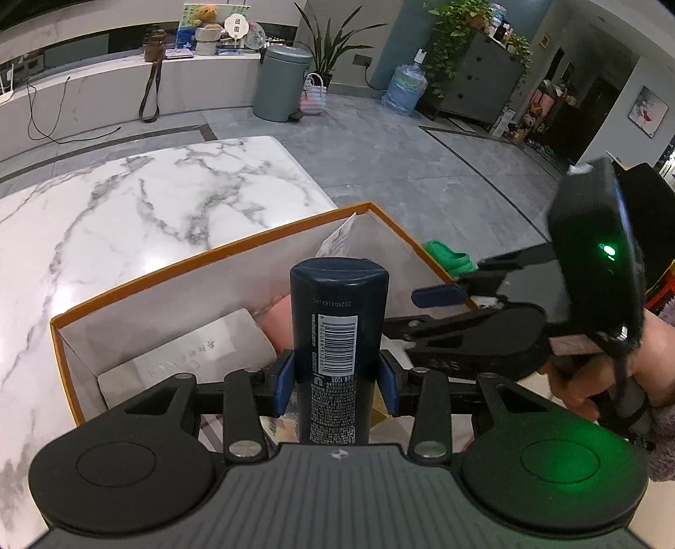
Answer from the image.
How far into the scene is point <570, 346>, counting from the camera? 118 millimetres, roughly.
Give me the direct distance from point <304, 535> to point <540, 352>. roughly 133 millimetres
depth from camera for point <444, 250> I'd estimate 1175 millimetres.
